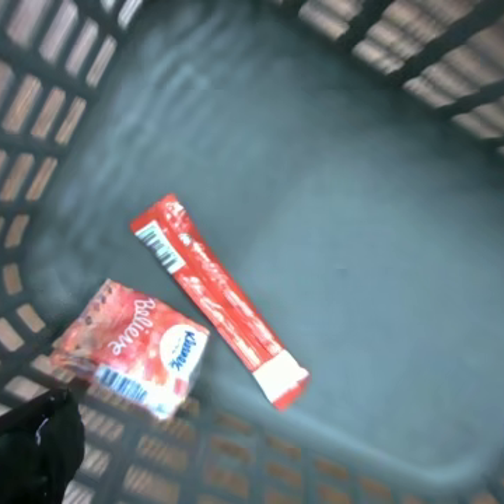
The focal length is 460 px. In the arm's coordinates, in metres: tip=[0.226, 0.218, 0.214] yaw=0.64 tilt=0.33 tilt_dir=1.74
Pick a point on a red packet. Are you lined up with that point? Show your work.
Red packet: pixel (165, 230)
Where the gripper would land: (253, 253)
Gap right in the image ≈ -0.054 m
Gap up in the image ≈ 0.016 m
Image right, in the arm's axes = (cos(yaw), sin(yaw)) = (cos(0.64), sin(0.64)) = (0.802, 0.597)
Image up, in the arm's axes = (-sin(yaw), cos(yaw)) = (-0.597, 0.802)
Move = gap right · image right + gap up · image up = -0.054 · (0.802, 0.597) + 0.016 · (-0.597, 0.802) = (-0.053, -0.019) m
New position = tip + move = (0.226, 0.218) + (-0.053, -0.019) = (0.173, 0.199) m
Distance to move = √((-0.053)² + (-0.019)²) = 0.056 m
Lined up (within 0.02 m)? 0.056 ≥ 0.02, so no
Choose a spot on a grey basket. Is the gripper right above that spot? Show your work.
Grey basket: pixel (476, 230)
Where the gripper would land: (253, 253)
Gap right in the image ≈ 0.152 m
Gap up in the image ≈ 0.014 m
Image right, in the arm's axes = (cos(yaw), sin(yaw)) = (cos(0.64), sin(0.64)) = (0.802, 0.597)
Image up, in the arm's axes = (-sin(yaw), cos(yaw)) = (-0.597, 0.802)
Move = gap right · image right + gap up · image up = 0.152 · (0.802, 0.597) + 0.014 · (-0.597, 0.802) = (0.114, 0.102) m
New position = tip + move = (0.226, 0.218) + (0.114, 0.102) = (0.340, 0.320) m
Distance to move = √(0.114² + 0.102²) = 0.153 m
Lined up (within 0.02 m)? 0.153 ≥ 0.02, so no
